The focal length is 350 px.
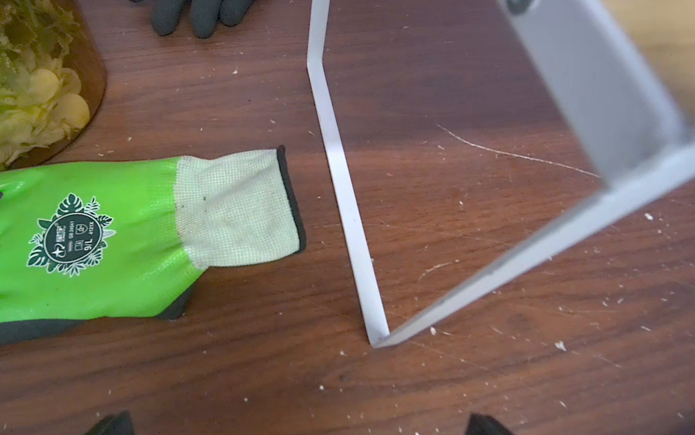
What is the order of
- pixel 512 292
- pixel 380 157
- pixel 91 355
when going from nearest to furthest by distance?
pixel 91 355 < pixel 512 292 < pixel 380 157

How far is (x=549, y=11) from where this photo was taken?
0.224ft

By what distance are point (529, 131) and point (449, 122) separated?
6.1 centimetres

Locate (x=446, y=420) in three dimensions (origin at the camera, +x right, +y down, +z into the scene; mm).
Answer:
(48, 97, 185)

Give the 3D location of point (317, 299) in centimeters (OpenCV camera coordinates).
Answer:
(-1.8, 4.4, 19.6)

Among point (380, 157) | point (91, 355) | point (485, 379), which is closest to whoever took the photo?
point (91, 355)

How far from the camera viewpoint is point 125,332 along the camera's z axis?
16.5cm

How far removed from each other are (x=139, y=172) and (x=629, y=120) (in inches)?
8.32

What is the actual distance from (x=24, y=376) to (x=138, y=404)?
6.0 cm

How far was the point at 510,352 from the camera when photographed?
0.21 meters

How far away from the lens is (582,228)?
0.08m

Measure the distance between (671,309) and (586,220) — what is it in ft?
0.76

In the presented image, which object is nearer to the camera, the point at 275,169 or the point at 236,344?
the point at 236,344

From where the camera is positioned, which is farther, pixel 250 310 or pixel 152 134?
pixel 152 134

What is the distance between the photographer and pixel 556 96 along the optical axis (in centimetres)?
7.0

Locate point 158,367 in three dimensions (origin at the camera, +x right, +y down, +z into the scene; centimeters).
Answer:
(-9.8, 7.2, 16.2)

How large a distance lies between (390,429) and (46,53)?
0.26m

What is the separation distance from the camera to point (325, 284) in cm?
20.1

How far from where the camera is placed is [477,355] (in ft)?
0.67

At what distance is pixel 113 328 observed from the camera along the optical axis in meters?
0.17

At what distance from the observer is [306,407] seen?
0.17 meters

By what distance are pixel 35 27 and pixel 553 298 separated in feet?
1.06

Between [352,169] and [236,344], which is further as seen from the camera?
[352,169]
